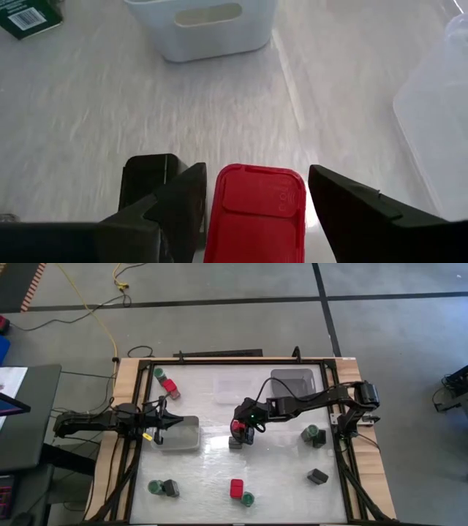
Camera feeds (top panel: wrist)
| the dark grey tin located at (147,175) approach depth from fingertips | 0.017 meters. |
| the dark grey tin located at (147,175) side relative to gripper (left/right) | Left. |
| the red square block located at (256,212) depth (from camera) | 0.117 meters. |
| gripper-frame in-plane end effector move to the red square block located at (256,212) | 0.001 meters left, 0.022 meters down. |
